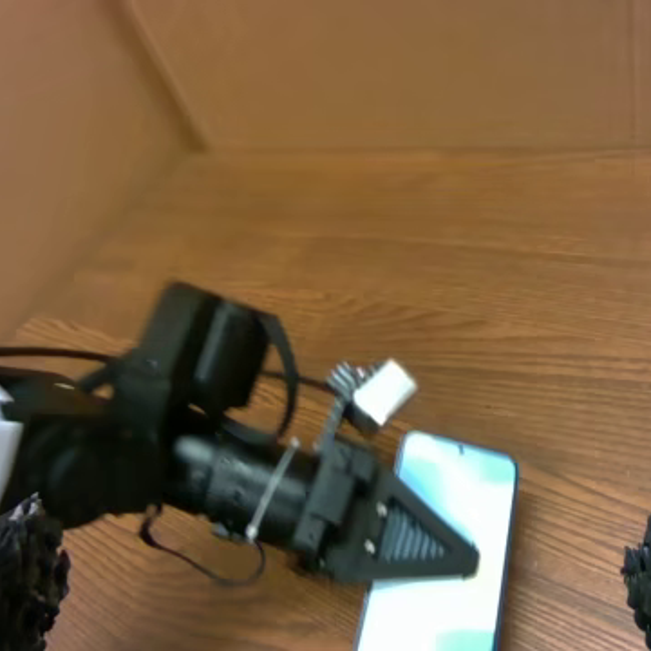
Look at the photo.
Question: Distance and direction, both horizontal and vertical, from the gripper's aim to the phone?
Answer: right: 36 mm, down: 208 mm

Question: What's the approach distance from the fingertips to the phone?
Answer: 154 mm

